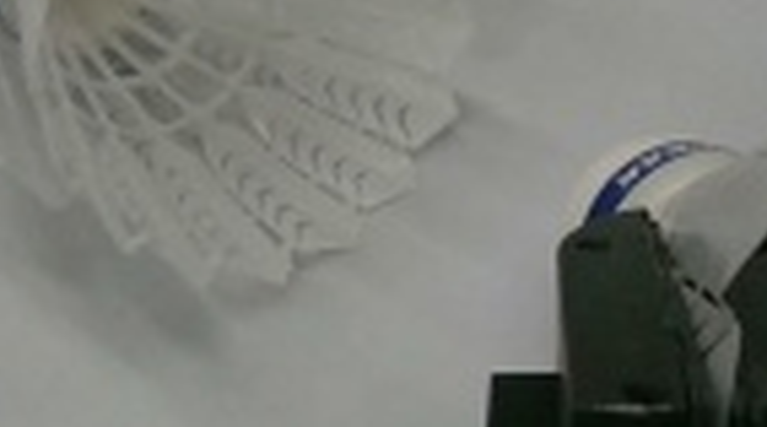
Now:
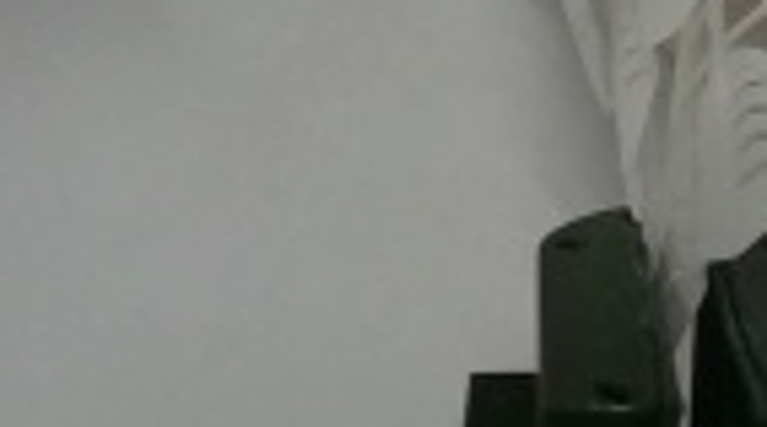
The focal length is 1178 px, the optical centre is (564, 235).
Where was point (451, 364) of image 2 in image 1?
out of view
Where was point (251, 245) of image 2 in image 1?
out of view
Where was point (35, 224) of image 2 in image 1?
out of view
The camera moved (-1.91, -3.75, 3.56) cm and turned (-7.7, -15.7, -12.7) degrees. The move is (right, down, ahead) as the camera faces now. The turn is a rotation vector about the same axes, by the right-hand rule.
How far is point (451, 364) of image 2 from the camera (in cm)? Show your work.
Match in image 1: out of view, so can't triangulate
Depth ~ 14.5 cm
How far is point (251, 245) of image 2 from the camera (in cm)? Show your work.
Match in image 1: out of view, so can't triangulate
Depth ~ 16.3 cm
